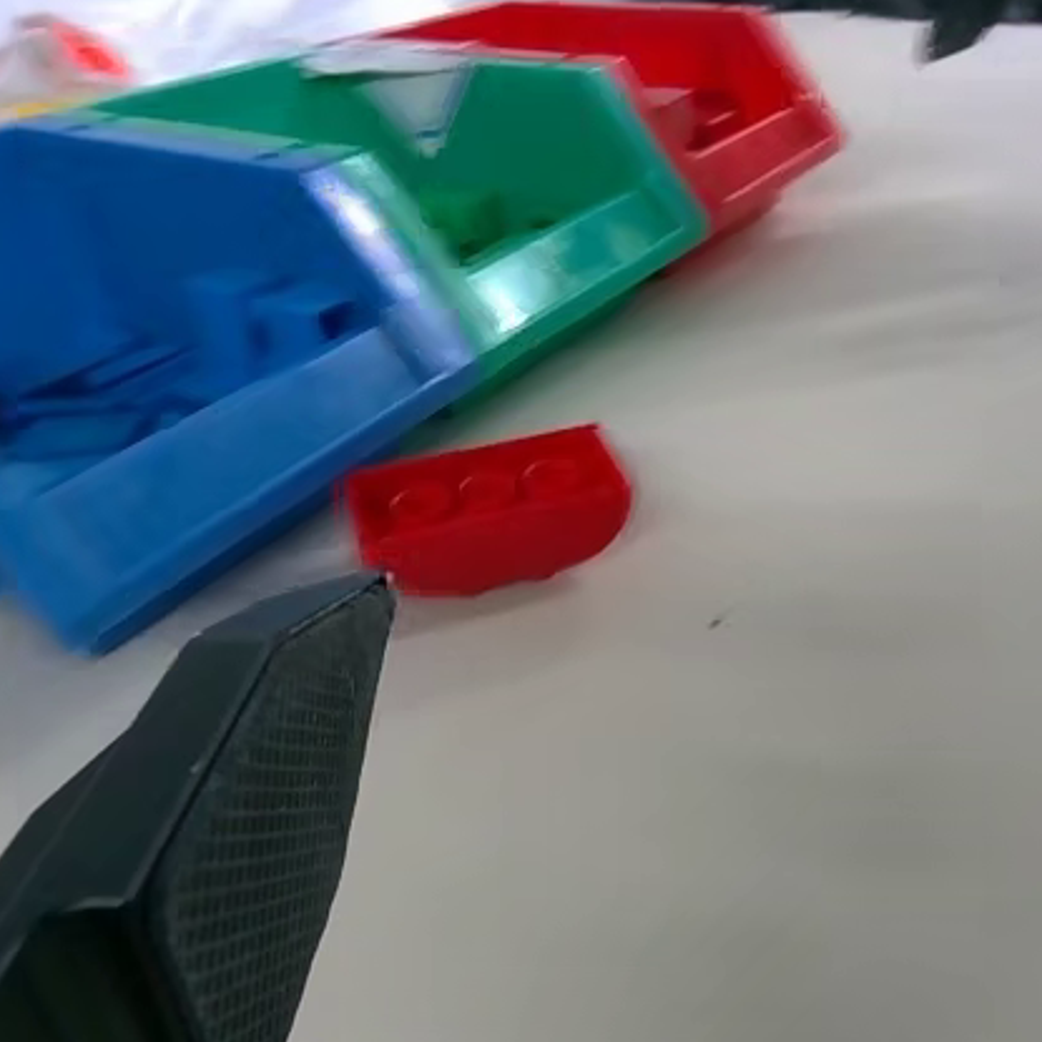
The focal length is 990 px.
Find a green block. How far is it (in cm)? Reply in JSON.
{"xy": [541, 204], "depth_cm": 34.8}
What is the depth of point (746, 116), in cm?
41.0
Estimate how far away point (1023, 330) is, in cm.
32.1
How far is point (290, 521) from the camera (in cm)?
25.0
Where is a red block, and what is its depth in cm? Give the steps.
Pixel: (463, 523)
Endpoints: (358, 542), (632, 490)
Size in pixels = sqrt((632 - 358)**2 + (542 - 490)**2) = 279 px
True size ~ 5.9 cm
Distance = focal length * true size / size in pixels = 990 * 5.9 / 279 = 20.9 cm
